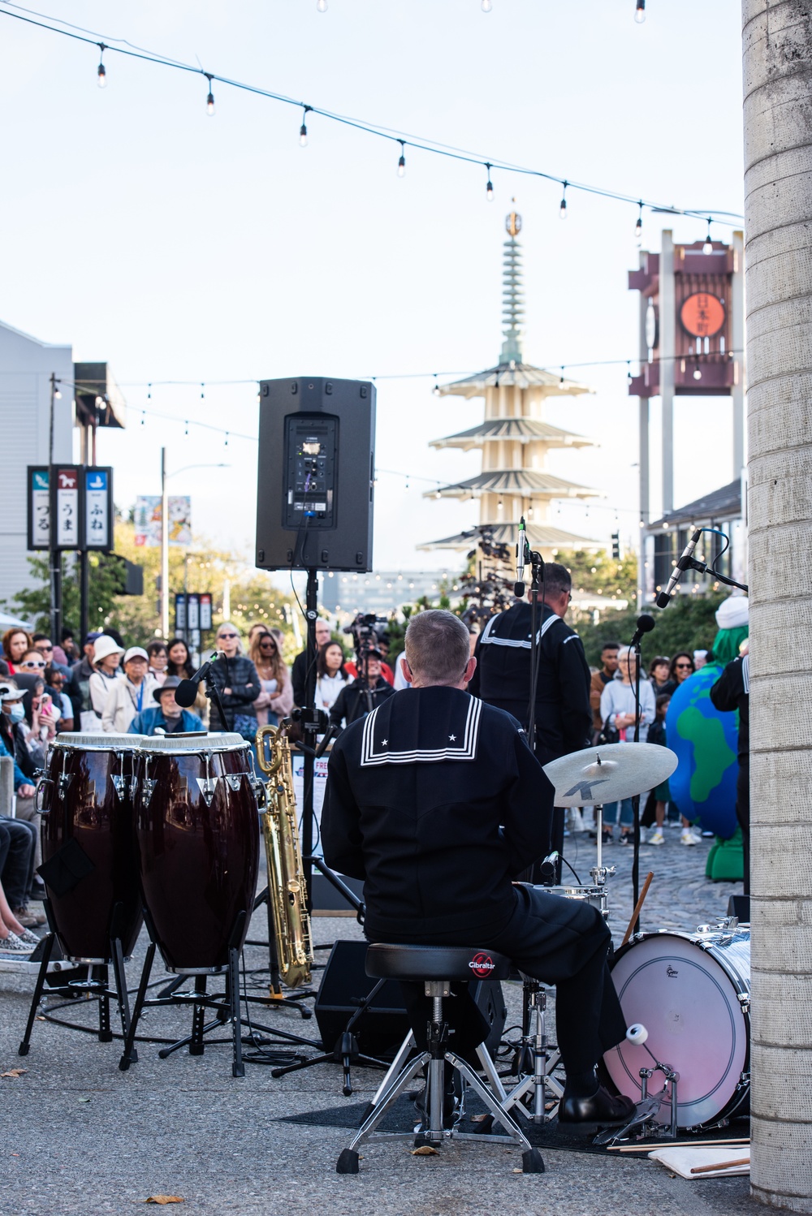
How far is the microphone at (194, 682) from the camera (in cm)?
596.5
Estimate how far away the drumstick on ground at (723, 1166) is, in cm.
439.8
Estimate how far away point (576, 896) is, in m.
5.07
